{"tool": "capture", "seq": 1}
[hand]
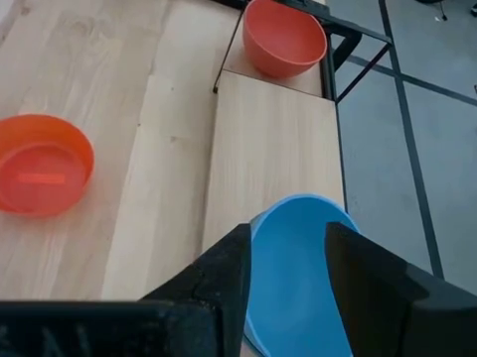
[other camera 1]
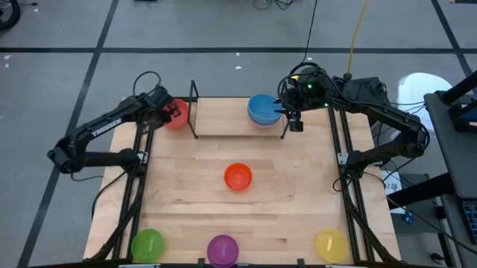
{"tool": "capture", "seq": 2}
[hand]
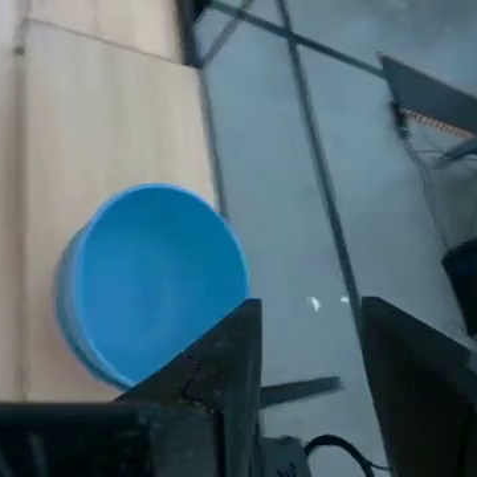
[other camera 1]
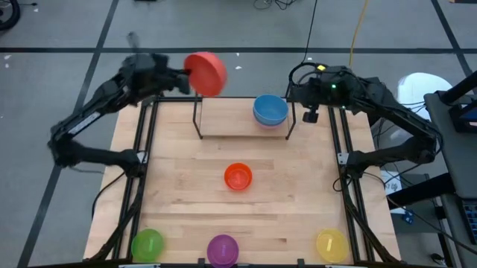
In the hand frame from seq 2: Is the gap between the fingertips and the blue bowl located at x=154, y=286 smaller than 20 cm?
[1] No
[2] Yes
1
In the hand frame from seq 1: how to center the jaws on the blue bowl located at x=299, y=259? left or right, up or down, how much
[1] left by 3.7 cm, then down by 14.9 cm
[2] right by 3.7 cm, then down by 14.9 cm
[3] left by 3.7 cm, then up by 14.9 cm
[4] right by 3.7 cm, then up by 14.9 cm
2
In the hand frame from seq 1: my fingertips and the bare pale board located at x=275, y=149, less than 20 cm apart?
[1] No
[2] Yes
1
